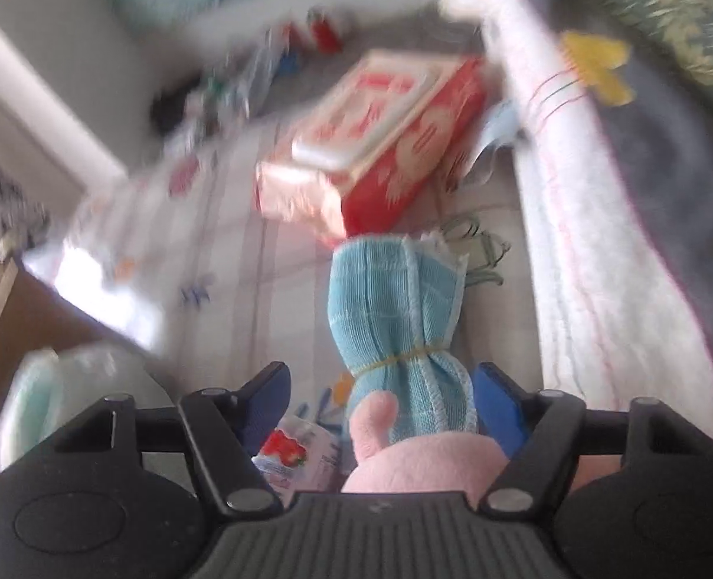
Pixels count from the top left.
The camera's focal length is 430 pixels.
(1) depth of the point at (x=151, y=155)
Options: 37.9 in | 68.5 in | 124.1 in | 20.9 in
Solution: 68.5 in
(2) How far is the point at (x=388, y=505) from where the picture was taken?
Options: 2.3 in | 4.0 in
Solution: 2.3 in
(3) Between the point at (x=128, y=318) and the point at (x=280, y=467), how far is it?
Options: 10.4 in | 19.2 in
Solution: 10.4 in
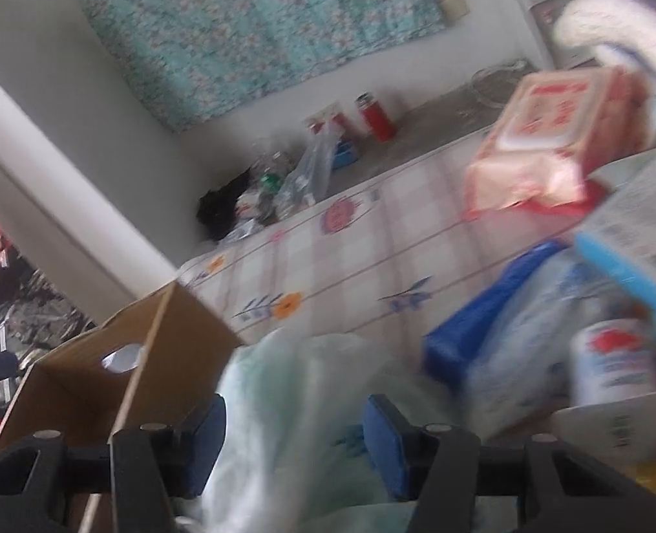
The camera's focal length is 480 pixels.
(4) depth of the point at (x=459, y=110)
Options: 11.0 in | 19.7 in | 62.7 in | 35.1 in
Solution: 62.7 in
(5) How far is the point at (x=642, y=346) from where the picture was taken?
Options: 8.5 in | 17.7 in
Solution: 8.5 in
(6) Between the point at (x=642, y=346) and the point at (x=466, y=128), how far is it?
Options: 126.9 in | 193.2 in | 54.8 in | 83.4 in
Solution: 54.8 in
